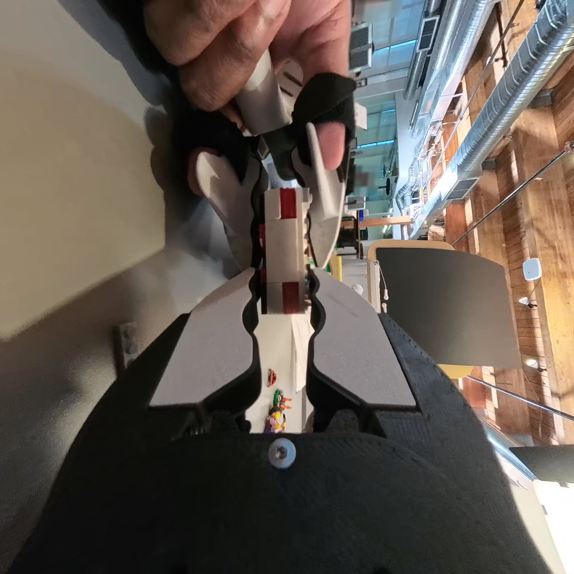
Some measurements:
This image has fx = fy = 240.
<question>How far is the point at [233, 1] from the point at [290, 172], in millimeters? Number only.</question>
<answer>170</answer>
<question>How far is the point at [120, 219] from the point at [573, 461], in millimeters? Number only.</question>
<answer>815</answer>
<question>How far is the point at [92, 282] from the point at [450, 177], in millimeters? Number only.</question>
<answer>5094</answer>
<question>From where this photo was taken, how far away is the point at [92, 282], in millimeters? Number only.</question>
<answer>95</answer>
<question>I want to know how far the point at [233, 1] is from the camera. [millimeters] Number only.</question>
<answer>80</answer>
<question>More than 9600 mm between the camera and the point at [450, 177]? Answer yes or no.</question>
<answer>no</answer>
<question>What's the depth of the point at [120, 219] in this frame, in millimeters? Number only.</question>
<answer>108</answer>
